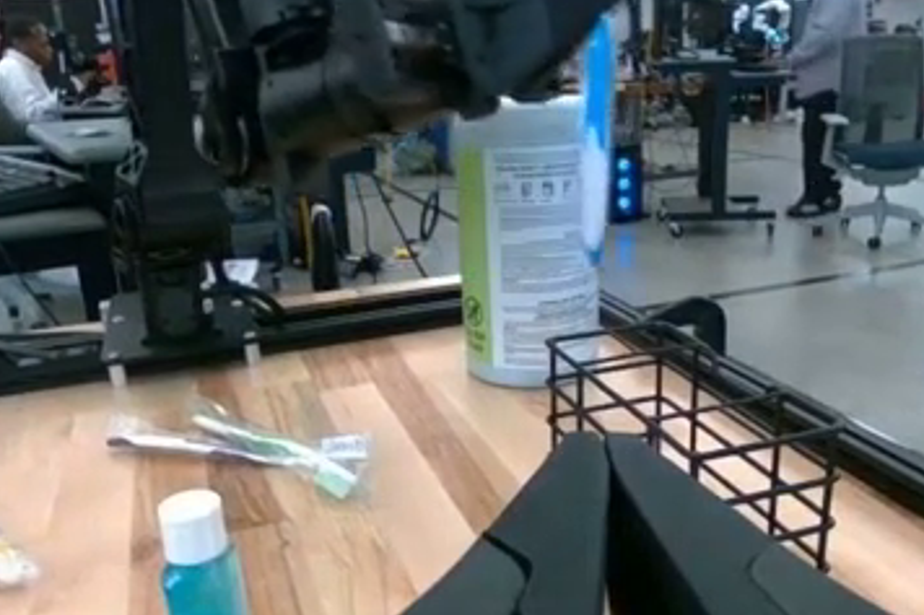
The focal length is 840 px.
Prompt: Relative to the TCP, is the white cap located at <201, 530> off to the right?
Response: no

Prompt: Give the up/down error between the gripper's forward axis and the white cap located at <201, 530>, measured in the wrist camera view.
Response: 11.3 centimetres down

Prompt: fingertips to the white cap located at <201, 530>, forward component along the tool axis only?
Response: 14.7 centimetres

